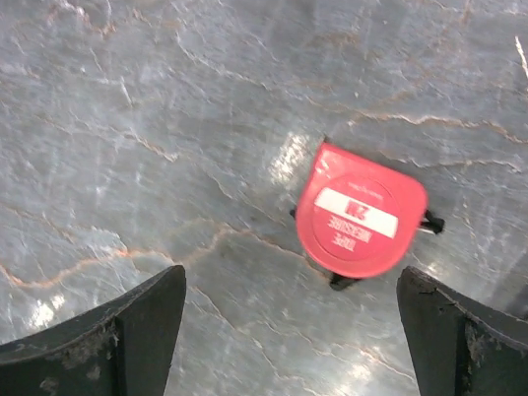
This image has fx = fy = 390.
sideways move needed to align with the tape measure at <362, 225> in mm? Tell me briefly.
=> Maybe 35 millimetres right.
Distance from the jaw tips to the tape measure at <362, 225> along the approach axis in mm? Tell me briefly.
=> The tape measure at <362, 225> is 39 millimetres ahead.
